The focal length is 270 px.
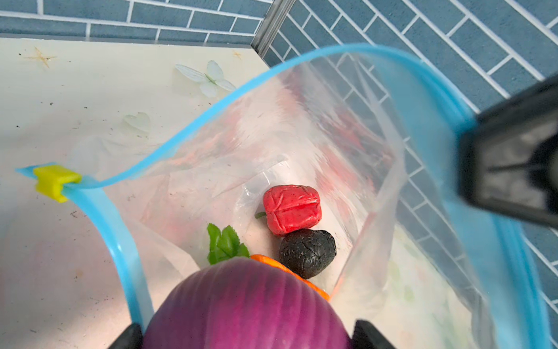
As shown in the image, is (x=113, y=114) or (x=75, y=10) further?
(x=75, y=10)

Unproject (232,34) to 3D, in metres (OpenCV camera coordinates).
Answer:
(-0.117, -0.310, 0.630)

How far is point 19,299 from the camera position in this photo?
18.2 cm

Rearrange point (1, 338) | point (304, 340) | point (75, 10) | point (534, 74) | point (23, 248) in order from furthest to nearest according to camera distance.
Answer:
point (534, 74), point (75, 10), point (23, 248), point (1, 338), point (304, 340)

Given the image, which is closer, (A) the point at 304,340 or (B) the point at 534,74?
(A) the point at 304,340

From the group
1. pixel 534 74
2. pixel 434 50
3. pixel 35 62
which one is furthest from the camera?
pixel 434 50

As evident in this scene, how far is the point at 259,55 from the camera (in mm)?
719

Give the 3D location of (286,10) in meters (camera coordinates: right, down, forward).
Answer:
(0.013, -0.369, 0.658)

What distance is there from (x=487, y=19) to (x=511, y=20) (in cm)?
3.0

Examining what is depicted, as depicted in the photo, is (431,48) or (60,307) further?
(431,48)

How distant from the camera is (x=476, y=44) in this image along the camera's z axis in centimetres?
50.6

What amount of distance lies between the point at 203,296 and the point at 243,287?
0.012 m

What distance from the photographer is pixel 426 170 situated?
0.079 meters

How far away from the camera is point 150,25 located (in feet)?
1.496

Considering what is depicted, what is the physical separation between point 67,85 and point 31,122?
7.0 centimetres

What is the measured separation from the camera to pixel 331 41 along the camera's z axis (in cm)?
63.2

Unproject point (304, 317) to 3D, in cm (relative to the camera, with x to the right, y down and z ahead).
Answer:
(0.6, 3.8, 7.6)

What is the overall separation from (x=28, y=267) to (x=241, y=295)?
0.770 ft

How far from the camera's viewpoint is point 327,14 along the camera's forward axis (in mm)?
620

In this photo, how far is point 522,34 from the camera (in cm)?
47.5

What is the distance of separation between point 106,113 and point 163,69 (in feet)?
0.468

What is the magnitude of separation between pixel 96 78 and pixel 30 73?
0.229 ft

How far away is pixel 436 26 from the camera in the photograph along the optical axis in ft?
1.730
